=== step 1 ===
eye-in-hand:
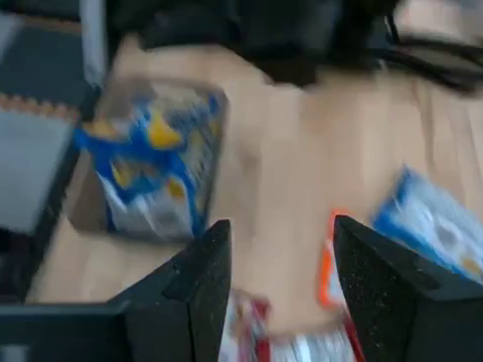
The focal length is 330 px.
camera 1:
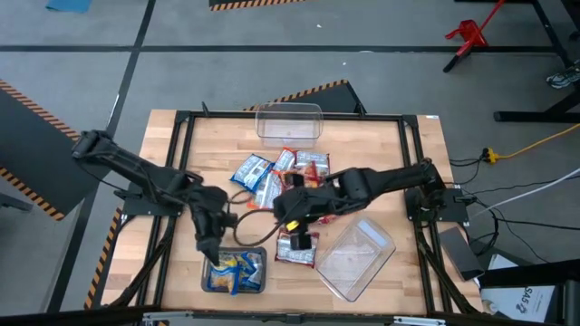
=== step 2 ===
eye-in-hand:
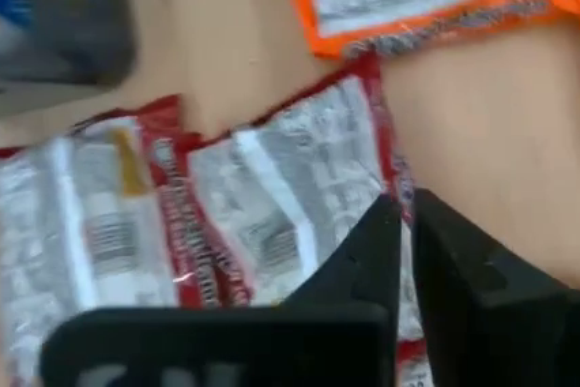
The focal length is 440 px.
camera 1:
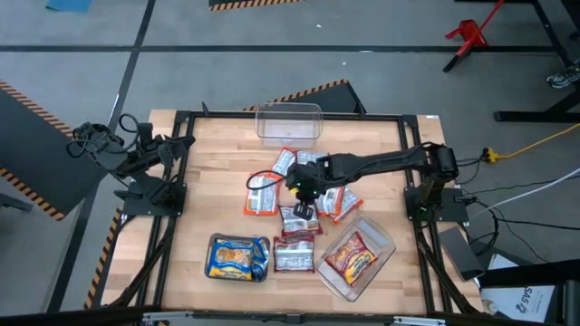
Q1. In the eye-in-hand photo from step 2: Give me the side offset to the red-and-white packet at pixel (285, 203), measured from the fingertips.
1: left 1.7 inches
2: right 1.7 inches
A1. 1

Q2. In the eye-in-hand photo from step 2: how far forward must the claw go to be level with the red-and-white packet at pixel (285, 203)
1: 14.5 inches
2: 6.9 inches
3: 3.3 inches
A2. 3

